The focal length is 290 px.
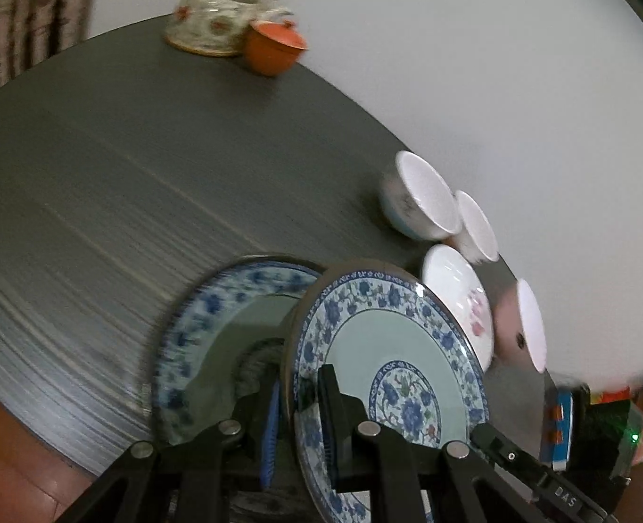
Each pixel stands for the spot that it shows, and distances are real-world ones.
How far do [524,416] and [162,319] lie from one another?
2.111ft

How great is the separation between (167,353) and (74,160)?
0.596 ft

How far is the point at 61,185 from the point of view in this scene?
6.07 inches

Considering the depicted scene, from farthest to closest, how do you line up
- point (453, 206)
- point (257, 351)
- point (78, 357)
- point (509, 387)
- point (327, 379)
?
point (509, 387), point (453, 206), point (257, 351), point (78, 357), point (327, 379)

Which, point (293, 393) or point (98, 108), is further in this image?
point (98, 108)

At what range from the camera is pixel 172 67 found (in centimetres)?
26.9

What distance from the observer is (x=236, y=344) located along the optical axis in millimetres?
189

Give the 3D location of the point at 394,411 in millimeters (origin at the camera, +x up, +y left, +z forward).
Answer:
(-93, -47, 162)

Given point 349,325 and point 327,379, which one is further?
point 349,325

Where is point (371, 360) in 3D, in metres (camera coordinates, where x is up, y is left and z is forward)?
(-0.058, -0.030, 0.164)

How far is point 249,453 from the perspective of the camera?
64 mm

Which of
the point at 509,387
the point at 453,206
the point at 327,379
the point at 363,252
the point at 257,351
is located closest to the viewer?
the point at 327,379

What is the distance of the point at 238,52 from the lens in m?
0.335

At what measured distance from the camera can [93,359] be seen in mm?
131

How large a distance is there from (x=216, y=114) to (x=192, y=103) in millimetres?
32

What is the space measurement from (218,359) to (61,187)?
186mm

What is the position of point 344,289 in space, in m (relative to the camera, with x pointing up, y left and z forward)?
(-0.015, -0.013, 0.161)

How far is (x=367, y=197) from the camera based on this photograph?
1.156 ft

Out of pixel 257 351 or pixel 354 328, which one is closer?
pixel 354 328

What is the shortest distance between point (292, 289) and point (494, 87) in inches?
18.29

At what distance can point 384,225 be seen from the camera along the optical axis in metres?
0.347

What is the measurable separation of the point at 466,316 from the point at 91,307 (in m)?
0.420

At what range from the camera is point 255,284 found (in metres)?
0.212
